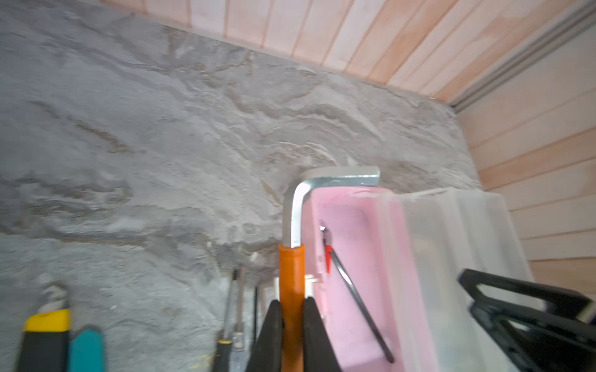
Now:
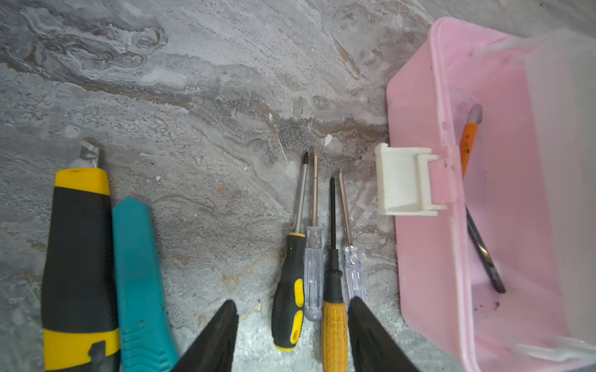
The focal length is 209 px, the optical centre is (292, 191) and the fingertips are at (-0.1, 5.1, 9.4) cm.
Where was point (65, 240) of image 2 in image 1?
out of view
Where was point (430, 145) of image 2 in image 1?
[311, 272]
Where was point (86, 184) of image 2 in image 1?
[52, 325]
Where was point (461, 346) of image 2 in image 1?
out of view
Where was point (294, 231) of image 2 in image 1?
[222, 337]
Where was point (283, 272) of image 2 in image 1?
out of view
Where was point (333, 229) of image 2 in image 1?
[255, 331]
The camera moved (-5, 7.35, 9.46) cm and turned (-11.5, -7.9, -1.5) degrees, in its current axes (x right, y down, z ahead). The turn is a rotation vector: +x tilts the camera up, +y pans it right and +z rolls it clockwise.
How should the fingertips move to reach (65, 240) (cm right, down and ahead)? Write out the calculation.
Match in image 1: out of view, so can't triangulate
Depth: about 14.4 cm
Right of the camera: about -15.7 cm
Down from the camera: about 3.1 cm
From the fingertips = (right, down, depth) - fingertips = (-15.7, 3.1, 14.4) - (-0.1, 5.1, 9.4) = (-15.6, -2.0, 5.0) cm
Between the fingers? no
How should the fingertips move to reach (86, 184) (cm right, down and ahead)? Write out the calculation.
Match in image 1: (52, 325)
Lens distortion: small, but non-square pixels can throw off triangulation
Depth: about 15.2 cm
Right of the camera = (x - centre x) * depth / focal length = (86 - 292) * 15.2 / 209 = -15.0 cm
Down from the camera = (y - centre y) * depth / focal length = (184 - 191) * 15.2 / 209 = -0.5 cm
From the fingertips = (right, down, depth) - fingertips = (-15.0, -0.5, 15.2) - (-0.1, 5.1, 9.4) = (-14.9, -5.6, 5.8) cm
Between the fingers? no
